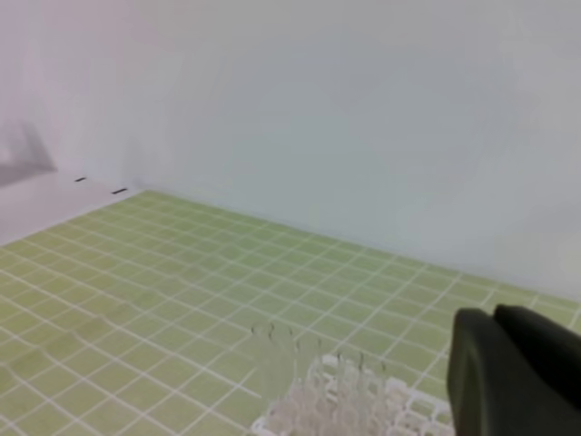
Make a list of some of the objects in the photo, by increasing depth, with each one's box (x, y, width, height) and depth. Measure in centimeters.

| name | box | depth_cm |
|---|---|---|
| clear glass tube | [336, 352, 21, 79] | 41.5 |
| clear glass tube | [295, 336, 32, 78] | 45.0 |
| clear glass tube | [367, 359, 22, 77] | 56.0 |
| clear glass tube | [251, 322, 27, 86] | 59.0 |
| clear glass tube | [270, 325, 27, 73] | 61.4 |

